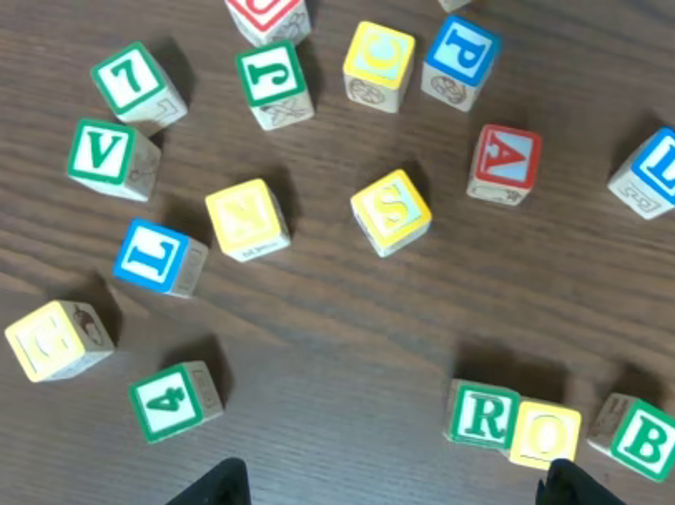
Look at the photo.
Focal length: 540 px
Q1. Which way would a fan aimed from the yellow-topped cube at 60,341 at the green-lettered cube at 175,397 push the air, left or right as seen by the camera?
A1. right

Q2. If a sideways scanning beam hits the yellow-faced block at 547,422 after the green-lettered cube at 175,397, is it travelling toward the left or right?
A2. right

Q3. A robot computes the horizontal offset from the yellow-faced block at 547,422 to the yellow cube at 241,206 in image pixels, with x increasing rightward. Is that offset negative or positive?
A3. negative

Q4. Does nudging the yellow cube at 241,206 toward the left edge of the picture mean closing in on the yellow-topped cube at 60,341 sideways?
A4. yes

